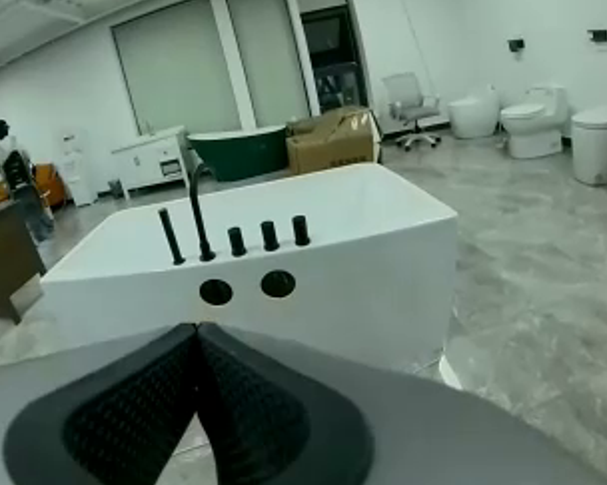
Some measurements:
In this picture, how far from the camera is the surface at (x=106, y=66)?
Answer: I'd say 312.2 centimeters.
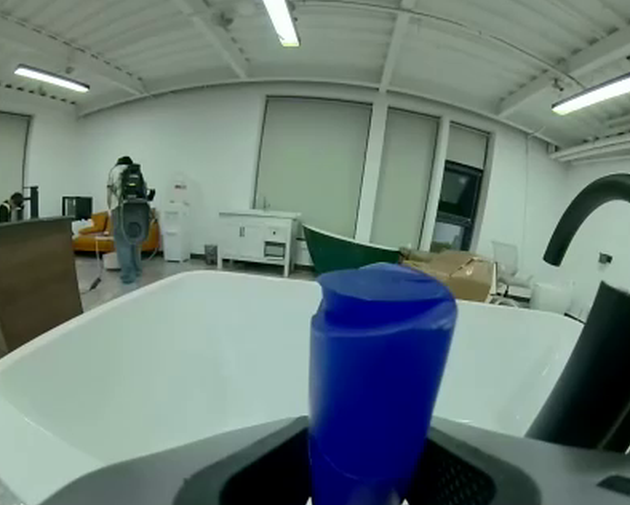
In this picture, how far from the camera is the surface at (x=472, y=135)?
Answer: I'd say 309.8 centimeters.
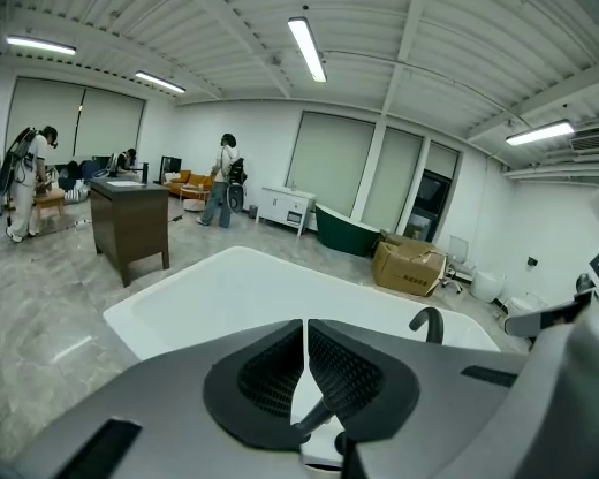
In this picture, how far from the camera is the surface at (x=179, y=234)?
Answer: I'd say 213.9 centimeters.
